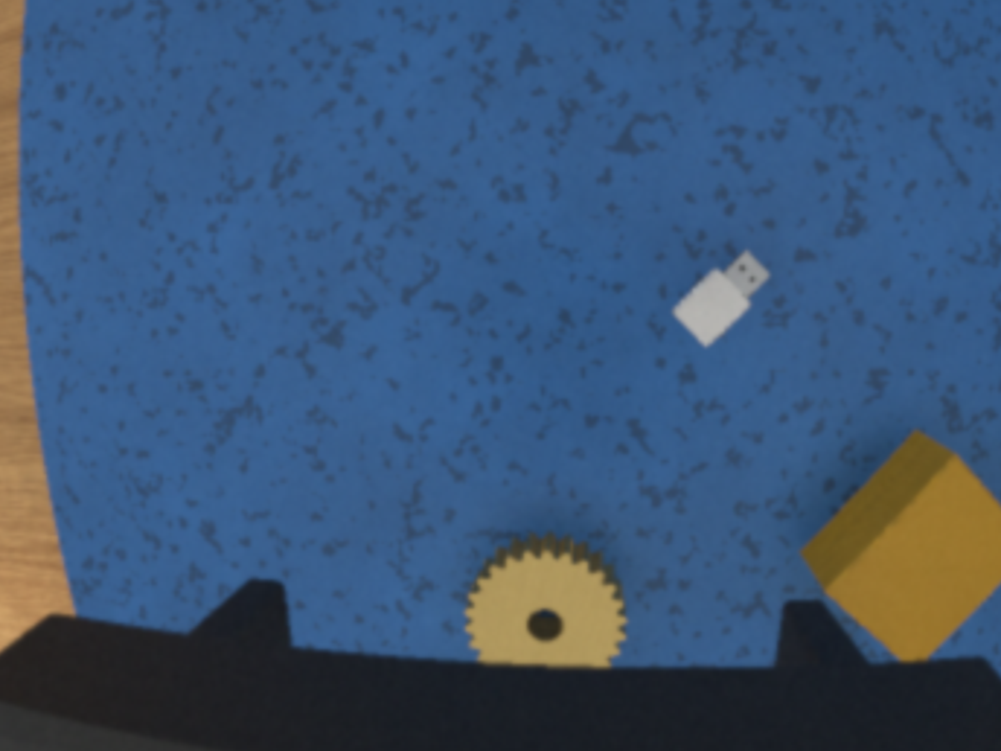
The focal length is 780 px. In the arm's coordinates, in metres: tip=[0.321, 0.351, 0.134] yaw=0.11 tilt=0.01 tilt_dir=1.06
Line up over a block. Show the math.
Block: at (918, 548)
Spot straight below the gripper: (560, 437)
Offset right in the image: about 0.124 m
Offset up in the image: about -0.027 m
Image right, in the arm's axes = (cos(yaw), sin(yaw)) = (cos(0.11), sin(0.11)) = (0.994, 0.110)
Image up, in the arm's axes = (-sin(yaw), cos(yaw)) = (-0.110, 0.994)
Move = offset right * image right + offset up * image up = 0.124 * (0.994, 0.110) + (-0.027) * (-0.110, 0.994) = (0.126, -0.013) m
Goal = tip + move = (0.321, 0.351) + (0.126, -0.013) = (0.447, 0.338) m
Distance to move = sqrt(0.126^2 + (-0.013)^2) = 0.127 m
Lined up before the move (within 0.02 m)? 0.127 >= 0.02, so no
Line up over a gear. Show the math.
Gear: at (545, 586)
Spot straight below the gripper: (560, 437)
Offset right in the image: about -0.004 m
Offset up in the image: about -0.050 m
Image right, in the arm's axes = (cos(yaw), sin(yaw)) = (cos(0.11), sin(0.11)) = (0.994, 0.110)
Image up, in the arm's axes = (-sin(yaw), cos(yaw)) = (-0.110, 0.994)
Move = offset right * image right + offset up * image up = -0.004 * (0.994, 0.110) + (-0.050) * (-0.110, 0.994) = (0.002, -0.050) m
Goal = tip + move = (0.321, 0.351) + (0.002, -0.050) = (0.323, 0.301) m
Distance to move = sqrt(0.002^2 + (-0.050)^2) = 0.050 m
Lined up before the move (within 0.02 m)? 0.050 >= 0.02, so no
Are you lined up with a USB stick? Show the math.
USB stick: at (720, 298)
Spot straight below the gripper: (560, 437)
Offset right in the image: about 0.053 m
Offset up in the image: about 0.052 m
Image right, in the arm's axes = (cos(yaw), sin(yaw)) = (cos(0.11), sin(0.11)) = (0.994, 0.110)
Image up, in the arm's axes = (-sin(yaw), cos(yaw)) = (-0.110, 0.994)
Move = offset right * image right + offset up * image up = 0.053 * (0.994, 0.110) + 0.052 * (-0.110, 0.994) = (0.047, 0.058) m
Goal = tip + move = (0.321, 0.351) + (0.047, 0.058) = (0.368, 0.409) m
Distance to move = sqrt(0.047^2 + 0.058^2) = 0.075 m
Lined up (within 0.02 m)? 0.075 >= 0.02, so no
